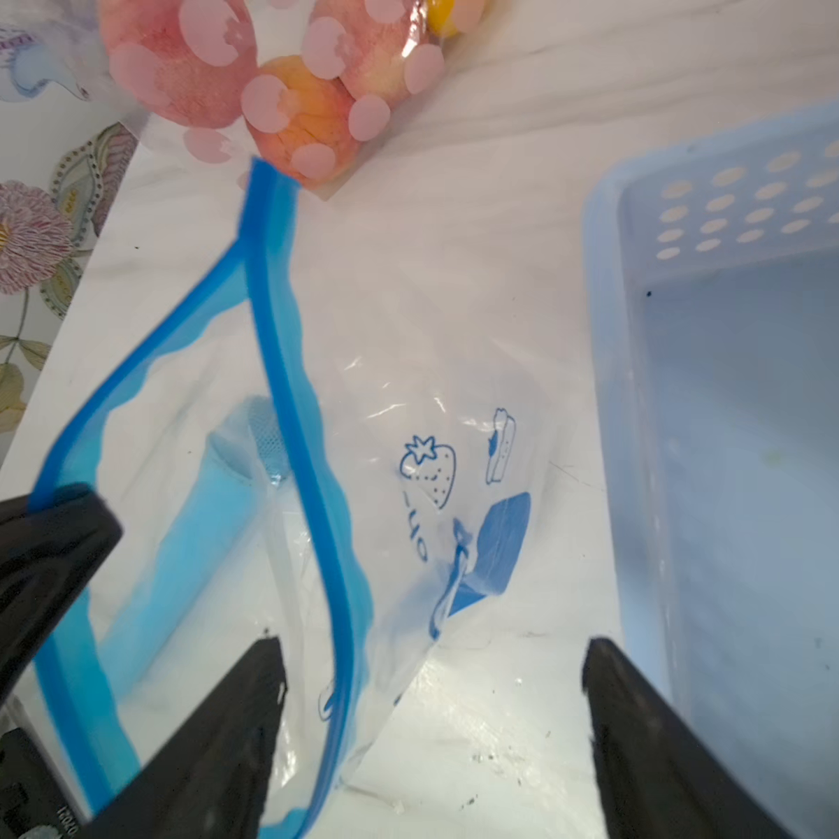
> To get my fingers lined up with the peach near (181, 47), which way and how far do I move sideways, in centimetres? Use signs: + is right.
-10.4
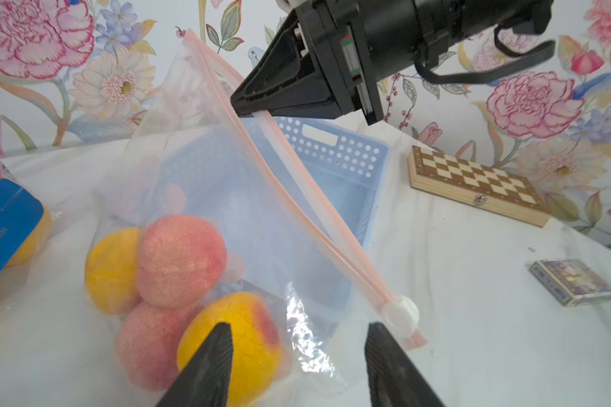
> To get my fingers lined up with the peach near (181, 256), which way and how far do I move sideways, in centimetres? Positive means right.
-7.8
